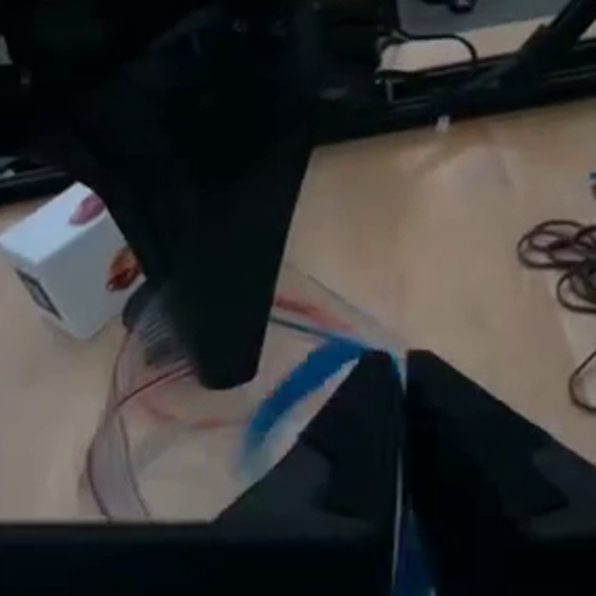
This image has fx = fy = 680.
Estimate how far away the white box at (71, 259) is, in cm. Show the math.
True size: about 8.6 cm
Edges: (39, 210), (110, 317)
Size in pixels = sqrt((110 - 39)^2 + (317 - 210)^2) = 128 px
Depth = focal length * true size / size in pixels = 680 * 8.6 / 128 = 45.7 cm
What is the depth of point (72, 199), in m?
0.47
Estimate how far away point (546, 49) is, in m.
0.56
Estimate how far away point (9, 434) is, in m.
0.41
